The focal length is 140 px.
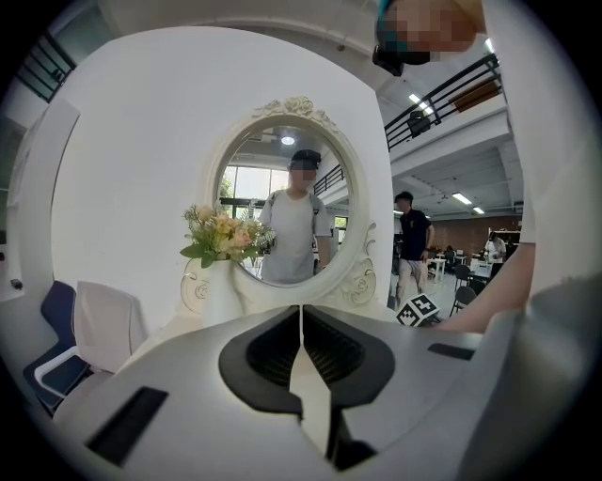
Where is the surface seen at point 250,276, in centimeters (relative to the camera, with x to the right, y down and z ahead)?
(-14.7, 11.0, 39.7)

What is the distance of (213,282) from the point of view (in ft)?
0.938

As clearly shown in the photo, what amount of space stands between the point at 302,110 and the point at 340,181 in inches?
11.40

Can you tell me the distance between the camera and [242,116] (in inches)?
13.70

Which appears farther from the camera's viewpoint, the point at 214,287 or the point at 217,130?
the point at 217,130

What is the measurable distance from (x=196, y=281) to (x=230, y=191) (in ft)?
0.932

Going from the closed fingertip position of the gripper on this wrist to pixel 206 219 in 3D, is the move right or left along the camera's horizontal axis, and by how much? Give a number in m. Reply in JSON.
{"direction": "left", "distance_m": 0.189}

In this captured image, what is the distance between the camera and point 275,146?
44.3 centimetres

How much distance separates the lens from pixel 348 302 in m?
0.477

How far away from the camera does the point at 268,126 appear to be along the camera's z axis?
40.8 cm

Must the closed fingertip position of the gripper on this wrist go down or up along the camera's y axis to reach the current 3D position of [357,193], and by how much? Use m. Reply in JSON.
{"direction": "up", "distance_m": 0.217}

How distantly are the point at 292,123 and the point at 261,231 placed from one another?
1.339 feet

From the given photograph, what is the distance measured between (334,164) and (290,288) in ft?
1.529

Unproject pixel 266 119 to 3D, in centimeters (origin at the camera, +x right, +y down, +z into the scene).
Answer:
(-11.1, -39.2, 37.7)

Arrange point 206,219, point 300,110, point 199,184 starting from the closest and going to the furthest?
point 206,219 → point 199,184 → point 300,110

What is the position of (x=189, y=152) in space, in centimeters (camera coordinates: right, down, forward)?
(-33.0, -25.8, 31.9)

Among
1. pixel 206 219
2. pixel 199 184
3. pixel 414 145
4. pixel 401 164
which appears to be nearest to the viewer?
pixel 206 219

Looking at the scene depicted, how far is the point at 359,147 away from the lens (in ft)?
1.612

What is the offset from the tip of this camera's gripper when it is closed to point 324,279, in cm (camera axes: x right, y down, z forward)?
(7.0, 7.6, 33.2)

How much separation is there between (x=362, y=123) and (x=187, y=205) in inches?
29.65

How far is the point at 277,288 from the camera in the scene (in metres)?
0.418

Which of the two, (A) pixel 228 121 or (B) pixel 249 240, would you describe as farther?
(A) pixel 228 121

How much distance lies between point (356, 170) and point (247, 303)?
0.571 meters

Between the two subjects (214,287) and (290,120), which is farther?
(290,120)

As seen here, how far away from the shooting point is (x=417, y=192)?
10.357 feet

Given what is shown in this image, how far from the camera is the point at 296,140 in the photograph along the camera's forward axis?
17.97 inches

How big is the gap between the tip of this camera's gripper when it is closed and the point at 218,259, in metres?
0.251
